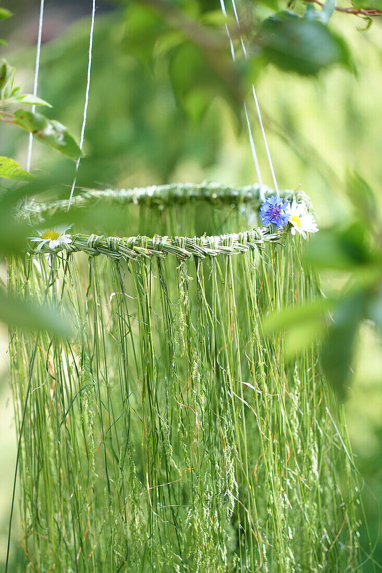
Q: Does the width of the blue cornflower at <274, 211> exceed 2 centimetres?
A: Yes.
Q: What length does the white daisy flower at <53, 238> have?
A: ~4.0 centimetres.
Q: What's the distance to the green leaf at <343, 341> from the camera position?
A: ~40.1 centimetres.
